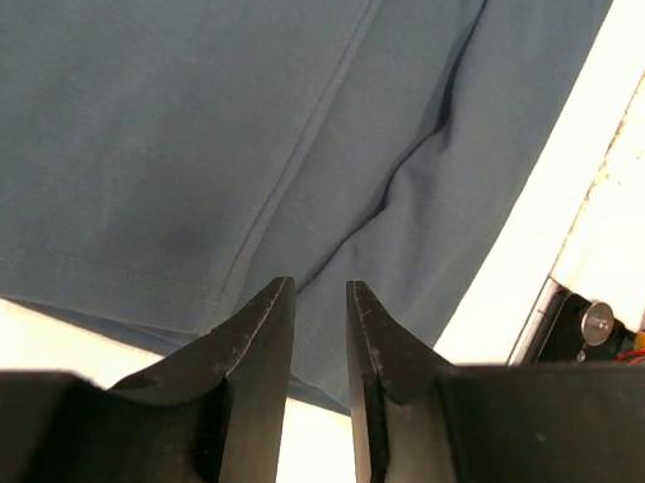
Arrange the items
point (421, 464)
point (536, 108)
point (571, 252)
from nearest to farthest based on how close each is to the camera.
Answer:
point (421, 464) < point (536, 108) < point (571, 252)

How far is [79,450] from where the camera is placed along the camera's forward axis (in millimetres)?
38

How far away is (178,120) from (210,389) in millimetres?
171

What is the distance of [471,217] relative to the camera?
10.16 inches

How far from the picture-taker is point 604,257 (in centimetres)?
32.5

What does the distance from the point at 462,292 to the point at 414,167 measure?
0.074m

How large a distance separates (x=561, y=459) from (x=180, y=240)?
0.210 m

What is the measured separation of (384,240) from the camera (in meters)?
0.256

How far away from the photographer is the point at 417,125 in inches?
10.17

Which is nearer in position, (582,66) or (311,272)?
(311,272)

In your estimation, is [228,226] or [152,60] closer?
[152,60]

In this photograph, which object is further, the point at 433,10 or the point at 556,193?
the point at 556,193

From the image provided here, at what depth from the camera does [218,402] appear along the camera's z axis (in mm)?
67

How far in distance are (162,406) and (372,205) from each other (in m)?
0.217

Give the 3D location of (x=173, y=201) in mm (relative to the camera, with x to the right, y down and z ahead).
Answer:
(-65, -18, 221)

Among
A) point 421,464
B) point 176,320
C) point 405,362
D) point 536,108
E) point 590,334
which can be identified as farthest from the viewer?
point 590,334

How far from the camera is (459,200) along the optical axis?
25.5 cm

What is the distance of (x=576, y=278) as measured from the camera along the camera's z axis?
318 mm

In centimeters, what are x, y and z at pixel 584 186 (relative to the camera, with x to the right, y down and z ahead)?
(16.7, -3.5, 30.9)

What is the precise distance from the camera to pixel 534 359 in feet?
1.050

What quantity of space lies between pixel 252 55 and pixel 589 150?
21.8cm

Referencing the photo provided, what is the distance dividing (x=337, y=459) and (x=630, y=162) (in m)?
0.265

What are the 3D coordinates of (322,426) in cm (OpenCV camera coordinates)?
(0.0, 9.9, 26.7)
